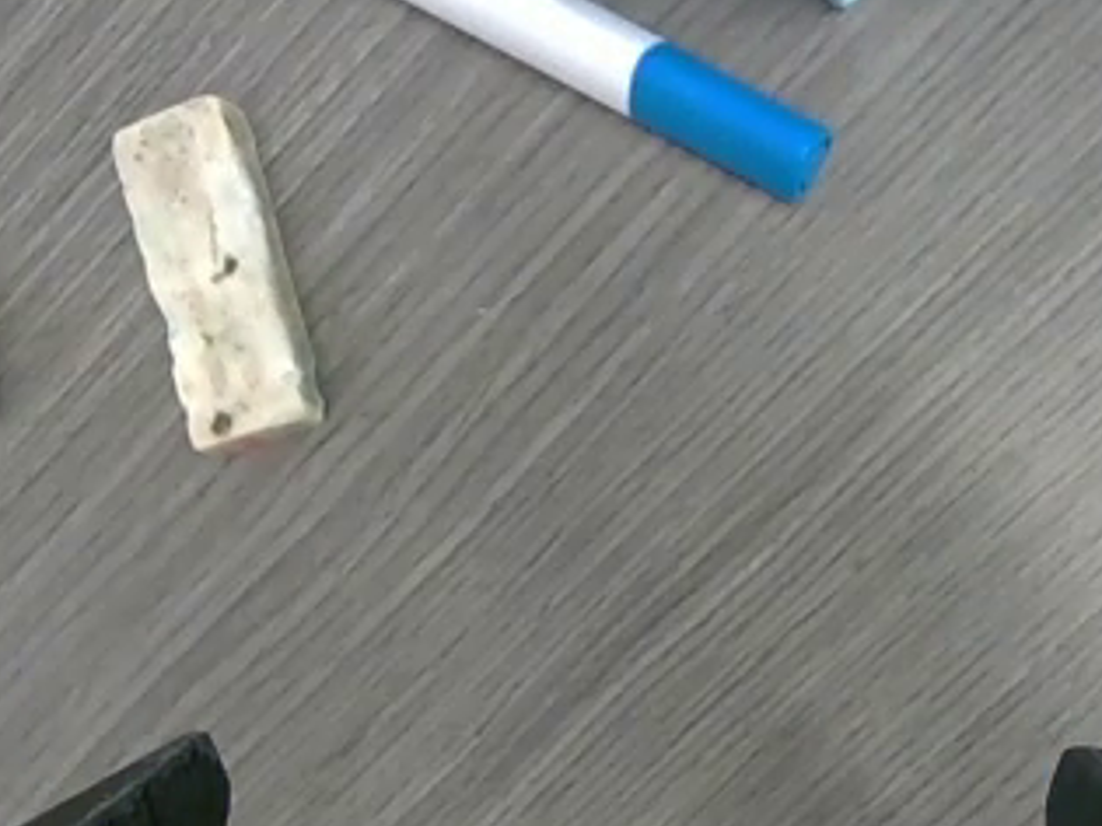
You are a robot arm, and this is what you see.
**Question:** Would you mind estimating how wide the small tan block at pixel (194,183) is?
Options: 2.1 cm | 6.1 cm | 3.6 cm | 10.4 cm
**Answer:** 2.1 cm

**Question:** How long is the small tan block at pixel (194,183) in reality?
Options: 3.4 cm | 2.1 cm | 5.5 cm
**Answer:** 5.5 cm

